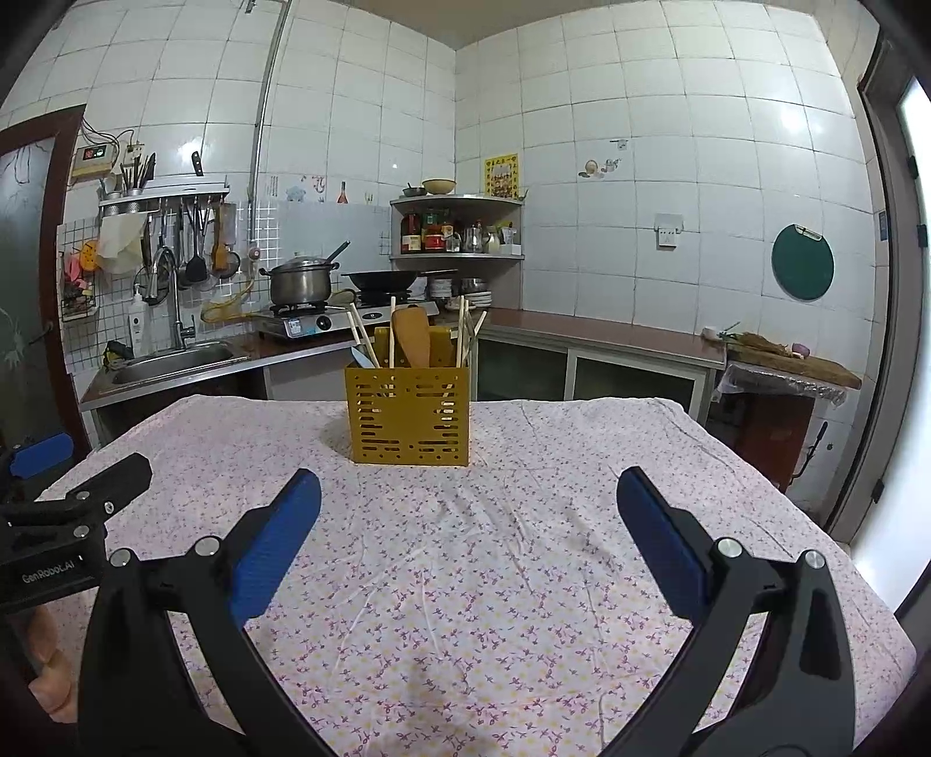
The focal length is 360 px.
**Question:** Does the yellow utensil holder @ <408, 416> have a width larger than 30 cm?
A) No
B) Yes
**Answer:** A) No

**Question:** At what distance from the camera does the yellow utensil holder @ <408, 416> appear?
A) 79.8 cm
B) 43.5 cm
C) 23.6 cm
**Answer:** B) 43.5 cm

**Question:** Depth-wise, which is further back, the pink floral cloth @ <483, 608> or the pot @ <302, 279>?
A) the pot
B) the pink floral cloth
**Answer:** A) the pot

